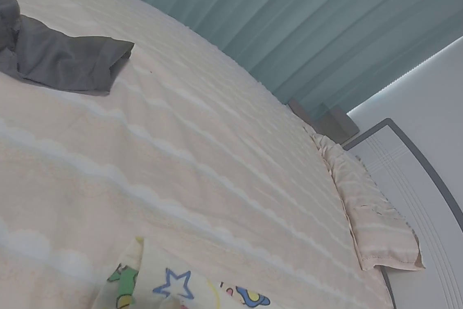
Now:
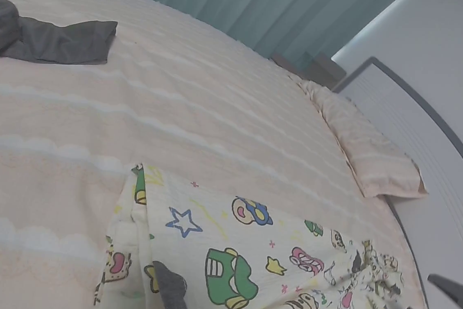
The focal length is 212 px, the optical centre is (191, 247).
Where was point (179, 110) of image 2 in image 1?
[184, 175]
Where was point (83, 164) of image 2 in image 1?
[40, 266]
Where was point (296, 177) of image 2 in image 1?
[302, 263]
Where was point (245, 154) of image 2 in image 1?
[252, 239]
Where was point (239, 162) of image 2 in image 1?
[244, 254]
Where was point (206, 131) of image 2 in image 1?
[212, 209]
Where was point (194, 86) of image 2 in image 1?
[207, 140]
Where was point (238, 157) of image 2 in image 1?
[243, 245]
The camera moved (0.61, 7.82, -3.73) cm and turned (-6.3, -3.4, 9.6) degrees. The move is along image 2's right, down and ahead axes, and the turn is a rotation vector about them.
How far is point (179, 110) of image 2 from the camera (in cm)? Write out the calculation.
In image 1: (184, 175)
Lens distortion: too large to triangulate
Depth ≈ 23.9 cm
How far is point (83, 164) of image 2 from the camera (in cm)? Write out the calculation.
In image 1: (40, 266)
Lens distortion: too large to triangulate
Depth ≈ 15.0 cm
